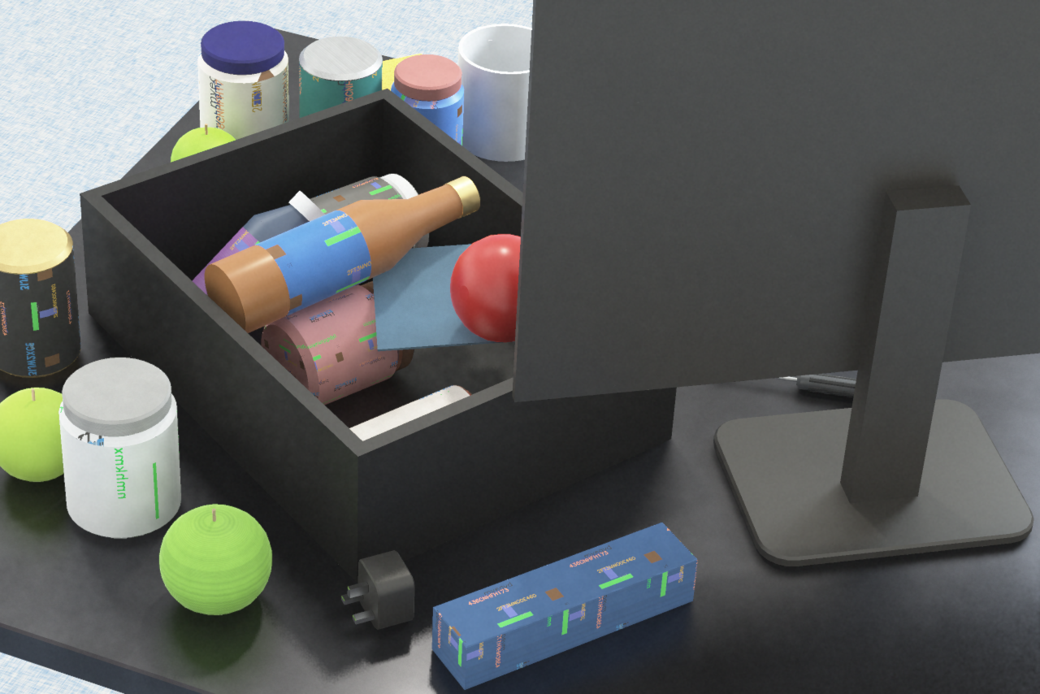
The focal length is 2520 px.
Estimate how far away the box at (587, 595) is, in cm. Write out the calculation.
Physical size ~ 20.1 cm
Opposite edges: (435, 653), (694, 556)
Size in the image = sqrt((694 - 435)**2 + (653 - 556)**2) = 277 px
Depth = focal length * physical size / size in the image = 2520 * 20.1 / 277 = 182.9 cm
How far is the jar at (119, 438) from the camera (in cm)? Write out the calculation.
Physical size ~ 13.3 cm
Opposite edges: (115, 357), (124, 537)
Size in the image = sqrt((124 - 115)**2 + (537 - 357)**2) = 180 px
Depth = focal length * physical size / size in the image = 2520 * 13.3 / 180 = 186.2 cm
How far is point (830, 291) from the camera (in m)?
1.832
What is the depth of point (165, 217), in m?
2.077
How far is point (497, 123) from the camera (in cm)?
228.6
